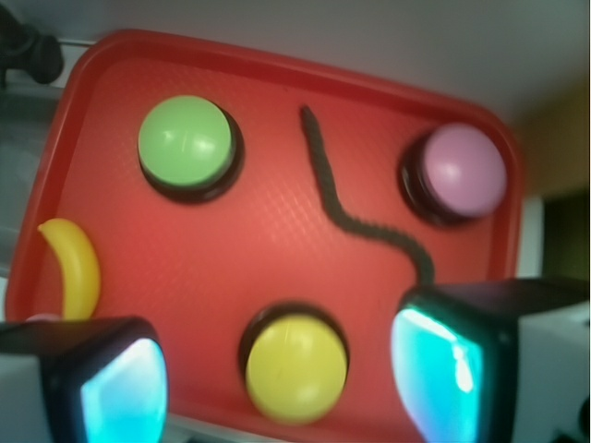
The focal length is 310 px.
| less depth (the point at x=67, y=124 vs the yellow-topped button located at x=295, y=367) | the yellow-topped button located at x=295, y=367 |
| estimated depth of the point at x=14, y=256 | 23.4 cm |
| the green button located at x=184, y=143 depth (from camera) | 22.8 cm |
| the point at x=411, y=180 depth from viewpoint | 25.1 cm |
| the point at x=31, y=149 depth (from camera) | 25.9 cm |
